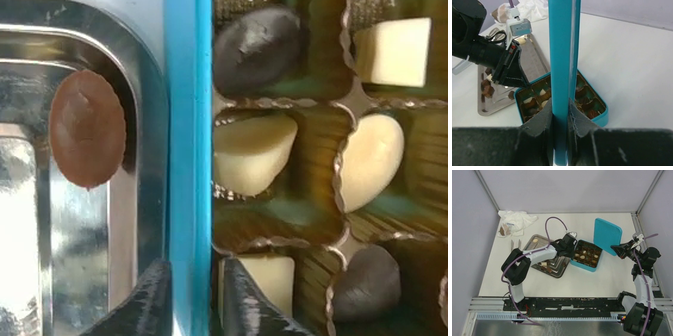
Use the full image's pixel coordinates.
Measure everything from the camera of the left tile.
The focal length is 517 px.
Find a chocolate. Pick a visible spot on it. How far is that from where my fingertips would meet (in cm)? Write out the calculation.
Where the fingertips would meet: at (196, 270), depth ≈ 14.9 cm
Chocolate: at (393, 49), depth ≈ 16.4 cm
Forward = object depth - fingertip depth = 16.4 - 14.9 = 1.5 cm
Right of the fingertips ≈ 6.3 cm
Down from the fingertips ≈ -6.8 cm
Total distance = √(forward² + right² + down²) = √(1.5² + 6.3² + (-6.8)²) = 9.4 cm
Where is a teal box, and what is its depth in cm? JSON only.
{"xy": [185, 97], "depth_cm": 14.2}
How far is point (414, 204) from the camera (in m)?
0.183
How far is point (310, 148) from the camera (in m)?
0.175
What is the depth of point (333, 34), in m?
0.164
